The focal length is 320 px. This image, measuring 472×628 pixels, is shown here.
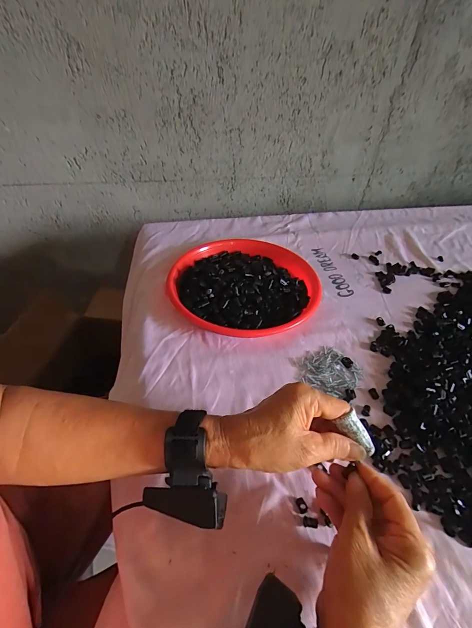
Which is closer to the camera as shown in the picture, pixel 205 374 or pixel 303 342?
pixel 205 374

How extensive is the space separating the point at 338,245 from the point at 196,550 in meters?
0.59

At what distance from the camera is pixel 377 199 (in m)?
1.04

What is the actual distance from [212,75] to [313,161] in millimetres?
347

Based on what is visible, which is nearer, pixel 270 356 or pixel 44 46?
pixel 270 356

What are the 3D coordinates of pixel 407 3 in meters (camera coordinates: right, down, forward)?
(0.379, -0.685, 0.701)

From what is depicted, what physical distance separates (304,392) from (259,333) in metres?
0.19

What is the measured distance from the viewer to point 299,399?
0.921 ft

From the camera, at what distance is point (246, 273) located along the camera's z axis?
0.54m

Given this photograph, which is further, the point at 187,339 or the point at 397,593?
the point at 187,339

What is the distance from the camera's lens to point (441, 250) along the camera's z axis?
2.260 feet

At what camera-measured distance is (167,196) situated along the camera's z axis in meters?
0.88

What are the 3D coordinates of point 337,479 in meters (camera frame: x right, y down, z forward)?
(0.095, 0.155, 0.296)

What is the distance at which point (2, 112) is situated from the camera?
2.187ft

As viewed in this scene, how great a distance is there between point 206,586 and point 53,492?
0.715 feet

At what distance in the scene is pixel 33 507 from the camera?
0.37 meters

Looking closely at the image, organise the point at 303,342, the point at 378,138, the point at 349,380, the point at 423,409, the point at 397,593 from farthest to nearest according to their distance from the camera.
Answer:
the point at 378,138, the point at 303,342, the point at 349,380, the point at 423,409, the point at 397,593

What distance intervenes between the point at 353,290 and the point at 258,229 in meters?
0.26

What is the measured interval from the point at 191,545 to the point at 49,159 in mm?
829

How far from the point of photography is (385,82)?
2.632 ft

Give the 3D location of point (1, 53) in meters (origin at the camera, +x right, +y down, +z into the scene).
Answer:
(-0.452, -0.503, 0.612)

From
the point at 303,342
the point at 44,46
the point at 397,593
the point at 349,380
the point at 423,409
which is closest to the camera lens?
the point at 397,593

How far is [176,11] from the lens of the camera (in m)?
0.62
